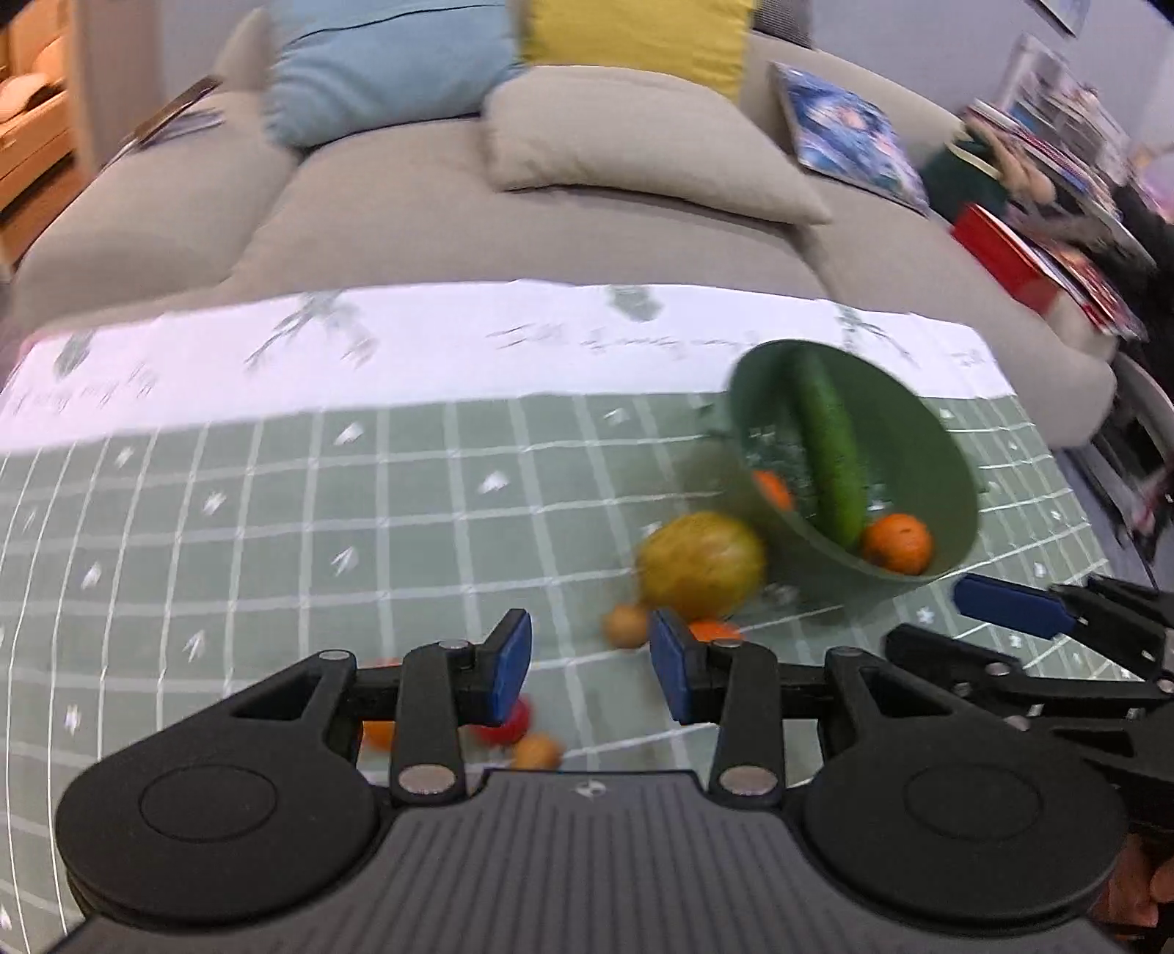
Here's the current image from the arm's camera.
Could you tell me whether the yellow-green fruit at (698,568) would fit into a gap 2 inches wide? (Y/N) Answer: N.
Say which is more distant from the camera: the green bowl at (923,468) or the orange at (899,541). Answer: The green bowl.
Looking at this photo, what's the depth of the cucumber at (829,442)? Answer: 13.4 inches.
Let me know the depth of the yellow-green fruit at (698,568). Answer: 10.7 inches.
